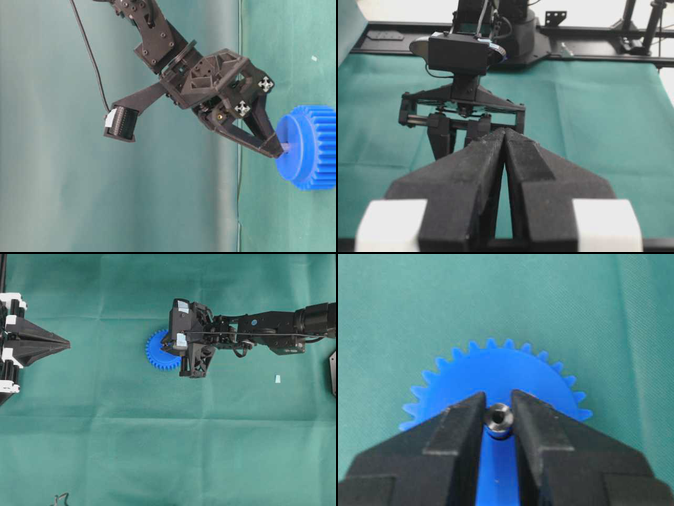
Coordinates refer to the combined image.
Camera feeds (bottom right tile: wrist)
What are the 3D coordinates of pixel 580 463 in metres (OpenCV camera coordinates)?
(0.016, 0.018, 0.086)

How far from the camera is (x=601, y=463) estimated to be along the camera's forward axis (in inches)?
3.38

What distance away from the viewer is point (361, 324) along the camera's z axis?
8.29 inches

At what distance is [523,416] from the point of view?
0.127m

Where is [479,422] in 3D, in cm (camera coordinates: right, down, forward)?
(-0.9, 1.4, 13.1)

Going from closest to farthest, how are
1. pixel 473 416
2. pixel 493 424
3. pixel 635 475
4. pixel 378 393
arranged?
pixel 635 475 → pixel 473 416 → pixel 493 424 → pixel 378 393

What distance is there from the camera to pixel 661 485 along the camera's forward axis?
81 mm

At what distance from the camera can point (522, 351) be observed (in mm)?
188

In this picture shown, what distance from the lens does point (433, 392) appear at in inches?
6.88

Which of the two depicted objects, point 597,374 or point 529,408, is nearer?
point 529,408

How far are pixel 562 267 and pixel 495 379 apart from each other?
0.090 m

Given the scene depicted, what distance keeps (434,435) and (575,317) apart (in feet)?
0.461

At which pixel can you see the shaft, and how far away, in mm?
(498, 417), 159 mm

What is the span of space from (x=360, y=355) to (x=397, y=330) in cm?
2.3

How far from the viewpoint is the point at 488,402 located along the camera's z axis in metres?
0.174

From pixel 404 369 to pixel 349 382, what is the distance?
2.9cm

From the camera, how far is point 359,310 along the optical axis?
212 mm

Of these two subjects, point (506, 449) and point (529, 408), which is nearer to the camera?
point (529, 408)

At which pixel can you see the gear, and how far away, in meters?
[500, 369], 0.178 meters
